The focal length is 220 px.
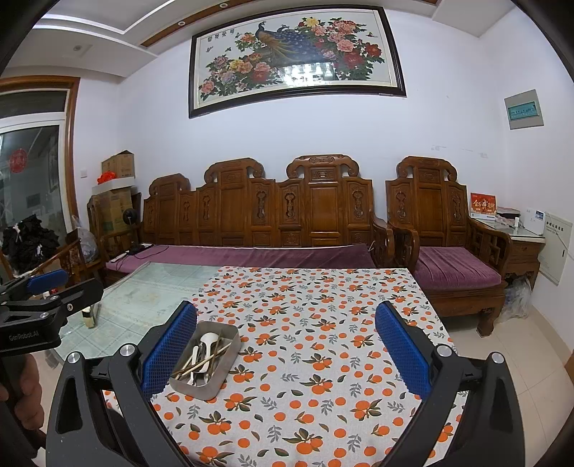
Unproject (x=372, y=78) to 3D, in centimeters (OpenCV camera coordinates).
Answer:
(65.4, -124.0, 123.3)

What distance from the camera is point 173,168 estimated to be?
1813mm

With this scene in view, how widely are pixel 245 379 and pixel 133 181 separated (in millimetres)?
2303

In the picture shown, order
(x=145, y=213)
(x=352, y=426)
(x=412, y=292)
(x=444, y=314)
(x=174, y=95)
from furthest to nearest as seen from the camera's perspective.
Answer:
(x=145, y=213)
(x=174, y=95)
(x=444, y=314)
(x=412, y=292)
(x=352, y=426)

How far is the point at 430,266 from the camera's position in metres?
0.999

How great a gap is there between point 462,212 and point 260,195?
1.585 meters

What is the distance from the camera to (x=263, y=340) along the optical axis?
1.776 feet

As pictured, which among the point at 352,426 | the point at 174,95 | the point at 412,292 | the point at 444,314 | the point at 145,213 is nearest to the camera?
the point at 352,426

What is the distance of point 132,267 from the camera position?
1341mm

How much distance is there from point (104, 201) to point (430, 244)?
2.854 meters

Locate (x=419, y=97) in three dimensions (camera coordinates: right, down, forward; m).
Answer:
(1.037, -1.114, 1.196)

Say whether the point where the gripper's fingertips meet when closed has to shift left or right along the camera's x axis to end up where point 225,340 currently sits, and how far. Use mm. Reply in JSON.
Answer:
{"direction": "left", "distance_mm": 163}

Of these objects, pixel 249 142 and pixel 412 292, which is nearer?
pixel 412 292

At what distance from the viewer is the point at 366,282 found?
0.789m

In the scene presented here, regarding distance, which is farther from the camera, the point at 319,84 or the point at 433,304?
the point at 319,84

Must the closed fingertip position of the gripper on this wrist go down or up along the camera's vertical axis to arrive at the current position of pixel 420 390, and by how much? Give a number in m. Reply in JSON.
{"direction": "down", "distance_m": 0.020}

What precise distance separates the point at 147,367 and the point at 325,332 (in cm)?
55.4

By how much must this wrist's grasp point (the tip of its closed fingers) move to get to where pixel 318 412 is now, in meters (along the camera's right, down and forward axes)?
(0.060, 0.282, 0.192)

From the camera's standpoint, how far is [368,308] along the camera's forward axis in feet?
2.074

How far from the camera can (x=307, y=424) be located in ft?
0.977

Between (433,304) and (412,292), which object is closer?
(412,292)

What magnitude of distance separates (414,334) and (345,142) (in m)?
1.616

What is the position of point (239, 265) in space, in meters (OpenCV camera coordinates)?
(-0.275, 0.137, 1.310)

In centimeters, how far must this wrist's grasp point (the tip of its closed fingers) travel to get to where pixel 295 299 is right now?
61.9

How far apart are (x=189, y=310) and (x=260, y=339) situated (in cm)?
49.3

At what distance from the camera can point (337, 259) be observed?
129.0 cm

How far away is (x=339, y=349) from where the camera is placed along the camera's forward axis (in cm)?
48.6
